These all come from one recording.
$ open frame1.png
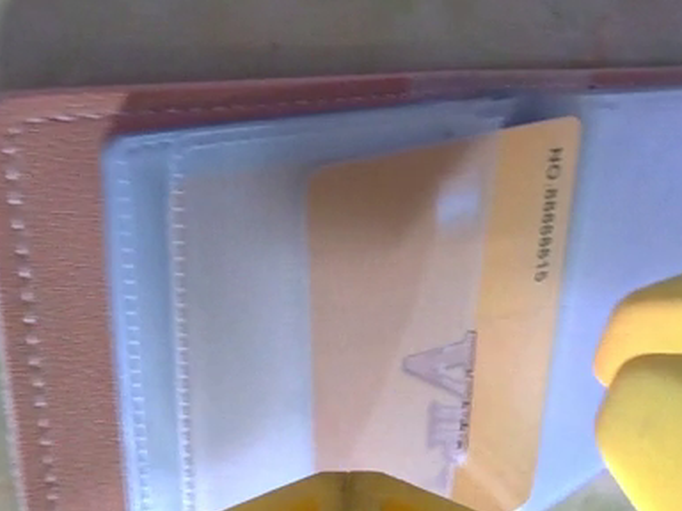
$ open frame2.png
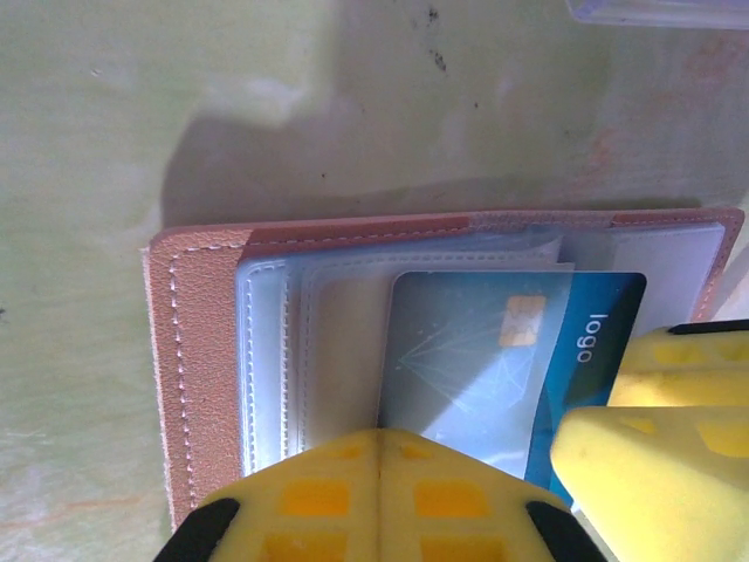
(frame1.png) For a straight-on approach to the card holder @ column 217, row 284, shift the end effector 1.8 centimeters to the left and 2.2 centimeters up.
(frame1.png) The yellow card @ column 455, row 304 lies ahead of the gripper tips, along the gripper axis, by 3.4 centimeters.
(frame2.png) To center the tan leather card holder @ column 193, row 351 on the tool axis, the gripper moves 3.1 centimeters to the left and 2.5 centimeters up.
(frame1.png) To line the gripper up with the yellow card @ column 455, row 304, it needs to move 1.9 centimeters to the right.
